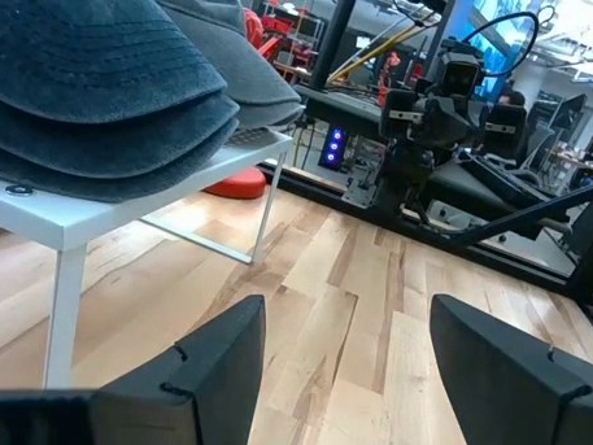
Tell me the sideways offset of the blue hat @ (35, 90) relative to the end effector.

Left: 126 mm

Is the blue hat @ (35, 90) beyond where the jaws end up after a 130 mm advance along their pointing direction? True or false?

False

